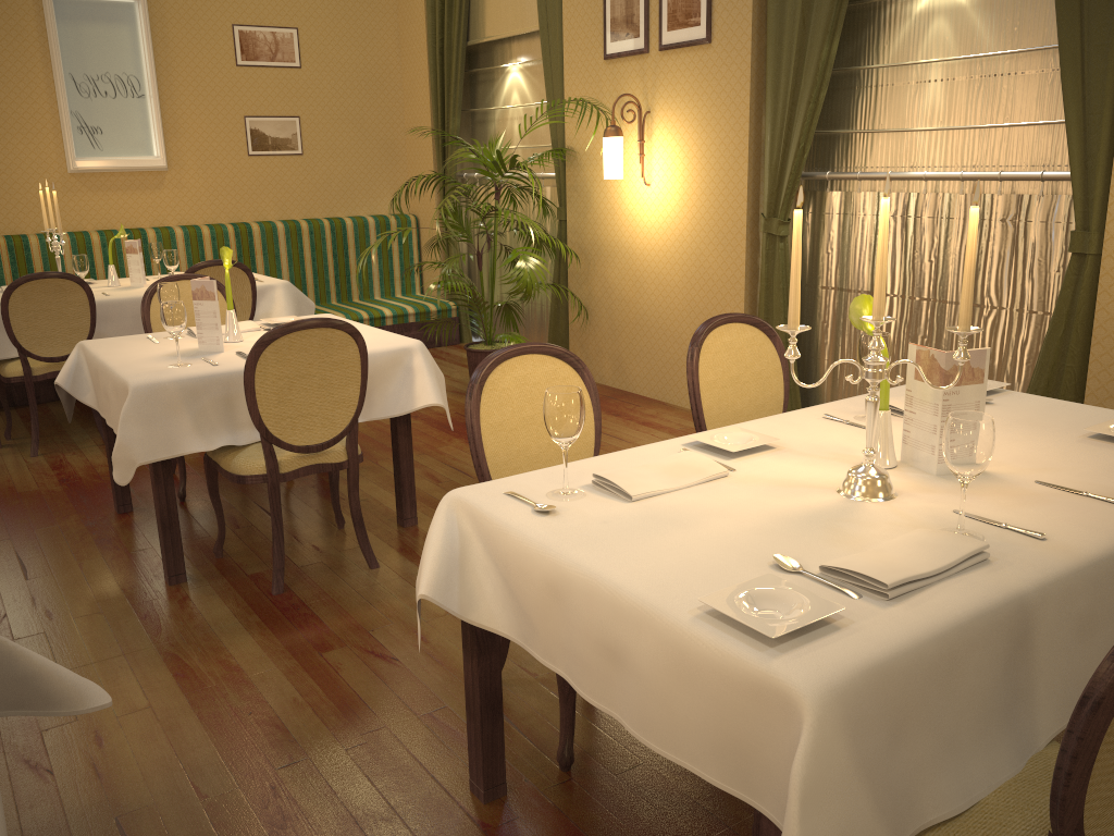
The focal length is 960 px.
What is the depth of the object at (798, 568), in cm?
159.9
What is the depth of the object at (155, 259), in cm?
622.5
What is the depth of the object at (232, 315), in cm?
391.7
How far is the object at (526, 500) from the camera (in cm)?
198.9
